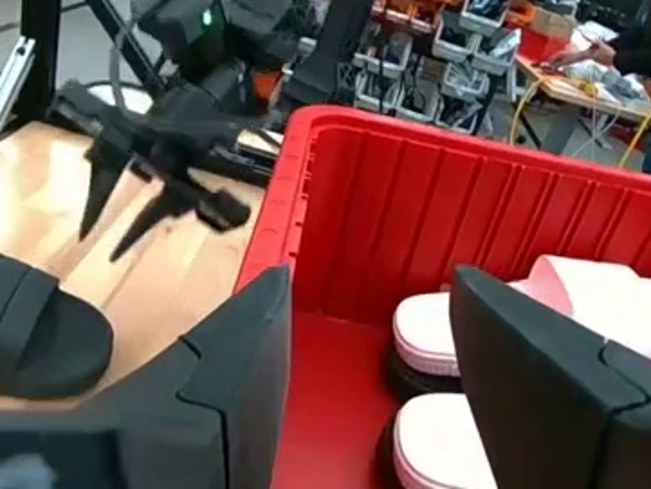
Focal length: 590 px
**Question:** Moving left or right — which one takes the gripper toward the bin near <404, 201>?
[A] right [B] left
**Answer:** A

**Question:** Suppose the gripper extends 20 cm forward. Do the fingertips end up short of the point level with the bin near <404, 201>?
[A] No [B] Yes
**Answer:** B

